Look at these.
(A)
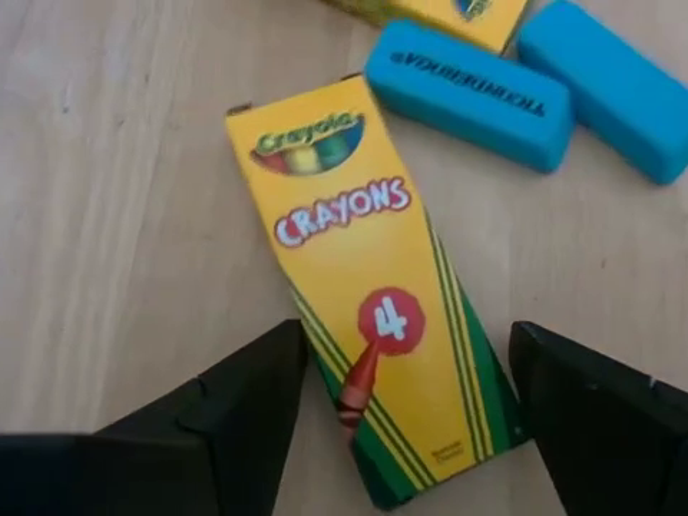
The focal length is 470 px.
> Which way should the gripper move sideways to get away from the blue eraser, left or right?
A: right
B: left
B
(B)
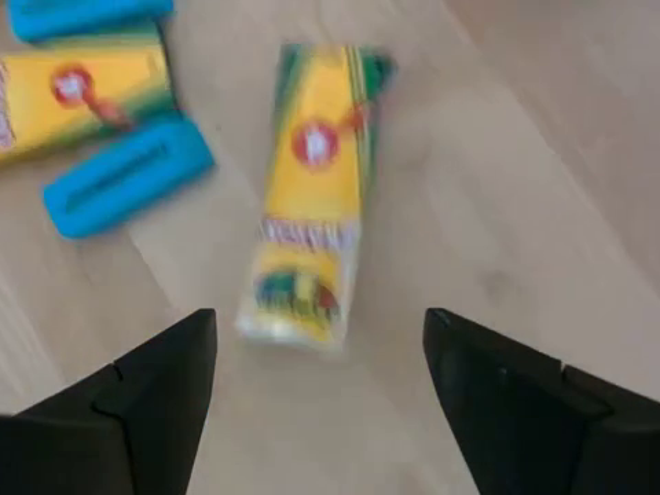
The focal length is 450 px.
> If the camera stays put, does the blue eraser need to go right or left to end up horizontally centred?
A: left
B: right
B
